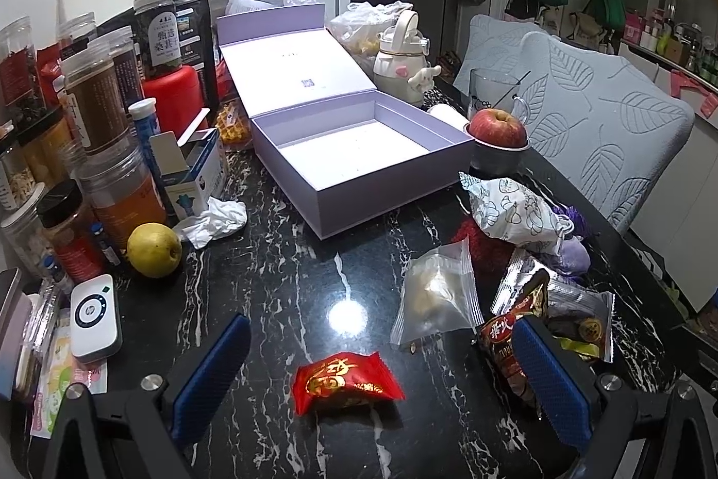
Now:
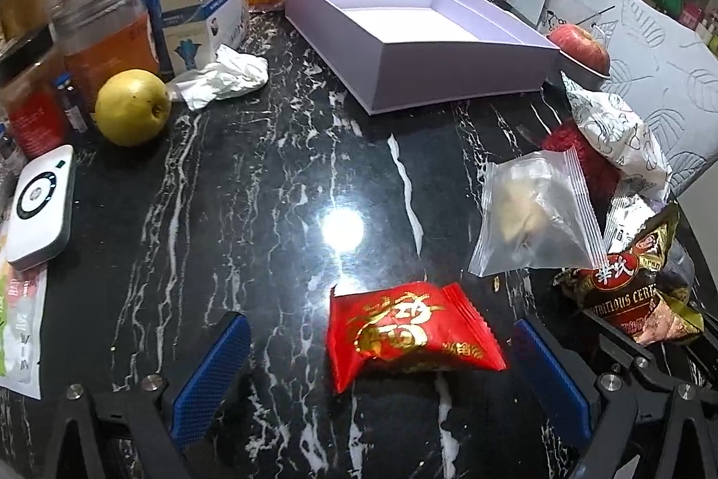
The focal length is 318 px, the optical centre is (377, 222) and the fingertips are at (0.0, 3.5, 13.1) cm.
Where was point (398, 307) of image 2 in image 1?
[329, 367]
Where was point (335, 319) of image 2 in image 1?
[299, 378]
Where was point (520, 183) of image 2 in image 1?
[419, 276]
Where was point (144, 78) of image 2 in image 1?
[160, 231]
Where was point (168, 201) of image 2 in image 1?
[192, 316]
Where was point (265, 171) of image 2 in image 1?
[252, 292]
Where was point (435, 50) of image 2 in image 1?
[358, 184]
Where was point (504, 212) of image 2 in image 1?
[413, 297]
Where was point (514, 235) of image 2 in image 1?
[418, 313]
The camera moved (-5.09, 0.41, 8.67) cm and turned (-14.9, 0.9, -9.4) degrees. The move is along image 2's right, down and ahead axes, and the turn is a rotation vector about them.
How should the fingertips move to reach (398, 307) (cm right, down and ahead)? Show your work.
Same point in image 1: (329, 367)
Lens distortion: too large to triangulate
Estimated depth ≈ 11.1 cm
Right of the camera = (x − centre x) × depth ÷ focal length = (398 − 377) × 11.1 ÷ 318 = 0.7 cm
Down from the camera = (y − centre y) × depth ÷ focal length = (307 − 222) × 11.1 ÷ 318 = 3.0 cm
Offset = (right, down, depth) − fingertips = (0.7, 3.0, 11.1) − (0.0, 3.5, 13.1) = (0.7, -0.5, -2.0) cm
Is that point where the fingertips would close? yes
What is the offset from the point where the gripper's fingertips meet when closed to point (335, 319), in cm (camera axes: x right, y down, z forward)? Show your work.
Same point in image 1: (299, 378)
Lens distortion: too large to triangulate
Estimated depth ≈ 11.7 cm
Right of the camera = (x − centre x) × depth ÷ focal length = (335 − 377) × 11.7 ÷ 318 = -1.5 cm
Down from the camera = (y − centre y) × depth ÷ focal length = (319 − 222) × 11.7 ÷ 318 = 3.6 cm
Offset = (right, down, depth) − fingertips = (-1.5, 3.6, 11.7) − (0.0, 3.5, 13.1) = (-1.5, 0.1, -1.4) cm
Is that point where the fingertips would close? yes
